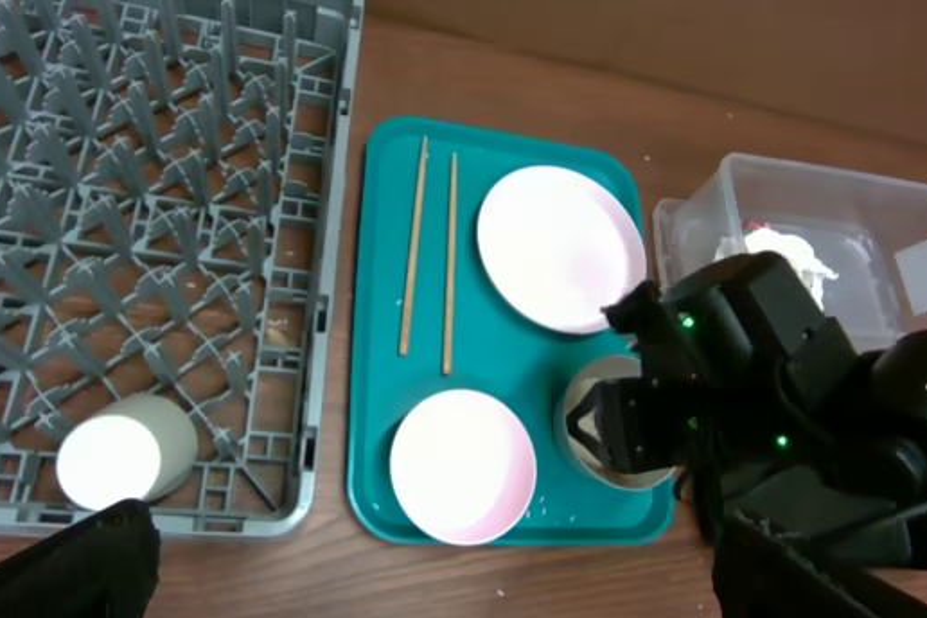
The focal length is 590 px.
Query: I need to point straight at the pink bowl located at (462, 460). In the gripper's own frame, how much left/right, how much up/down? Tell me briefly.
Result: Move 0.020m right and 0.240m down.
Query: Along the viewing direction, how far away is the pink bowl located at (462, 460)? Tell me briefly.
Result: The camera is 0.481m from the pink bowl located at (462, 460).
